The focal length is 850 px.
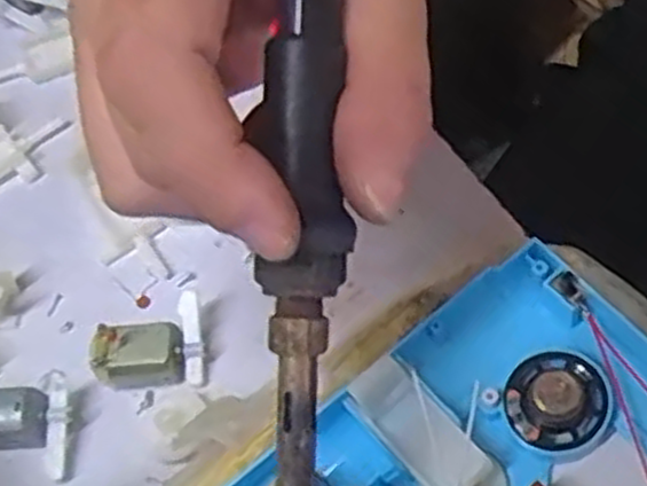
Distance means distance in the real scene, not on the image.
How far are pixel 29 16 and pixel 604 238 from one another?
263mm

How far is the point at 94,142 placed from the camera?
8.29 inches

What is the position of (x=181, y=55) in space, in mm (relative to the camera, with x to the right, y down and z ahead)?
(-24, -33, 163)

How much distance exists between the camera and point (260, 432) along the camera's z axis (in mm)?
236

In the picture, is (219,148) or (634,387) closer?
(219,148)

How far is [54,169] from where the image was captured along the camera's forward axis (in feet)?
1.141

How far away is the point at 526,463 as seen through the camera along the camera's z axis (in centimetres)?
22.6

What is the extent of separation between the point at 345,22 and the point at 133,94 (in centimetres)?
5.1

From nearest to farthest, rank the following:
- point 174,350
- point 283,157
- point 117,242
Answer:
point 283,157, point 174,350, point 117,242

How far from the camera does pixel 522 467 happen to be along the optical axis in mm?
226

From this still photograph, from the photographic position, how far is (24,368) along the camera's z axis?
30.9cm

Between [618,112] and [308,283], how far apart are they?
0.273m

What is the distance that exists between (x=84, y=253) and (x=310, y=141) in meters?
0.166

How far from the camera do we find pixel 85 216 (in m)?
0.337

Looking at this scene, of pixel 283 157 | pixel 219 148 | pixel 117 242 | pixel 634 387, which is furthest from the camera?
pixel 117 242

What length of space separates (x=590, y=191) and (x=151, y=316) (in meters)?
0.209

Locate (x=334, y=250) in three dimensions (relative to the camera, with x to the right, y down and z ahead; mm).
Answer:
(3, 2, 183)

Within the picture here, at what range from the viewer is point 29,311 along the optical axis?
31.9 cm

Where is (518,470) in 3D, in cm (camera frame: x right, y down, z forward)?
(5.3, 6.2, 22.6)

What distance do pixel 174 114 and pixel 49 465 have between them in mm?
165

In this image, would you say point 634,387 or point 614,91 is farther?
point 614,91

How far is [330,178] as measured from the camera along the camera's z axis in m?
0.186
